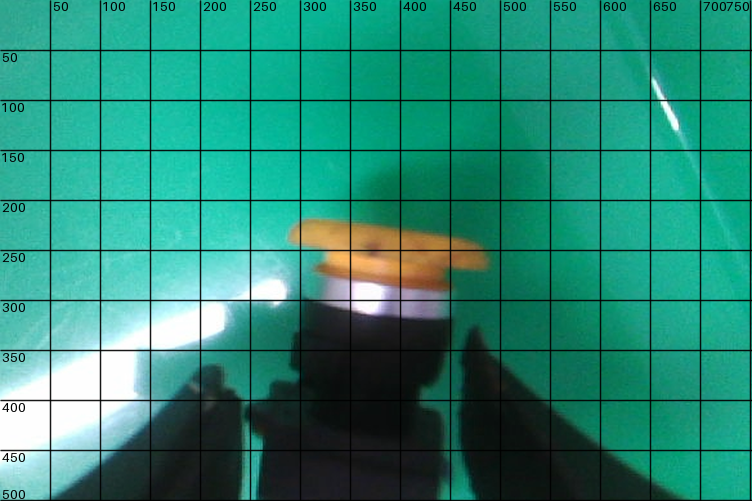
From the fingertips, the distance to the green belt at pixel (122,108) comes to 0.090 meters.
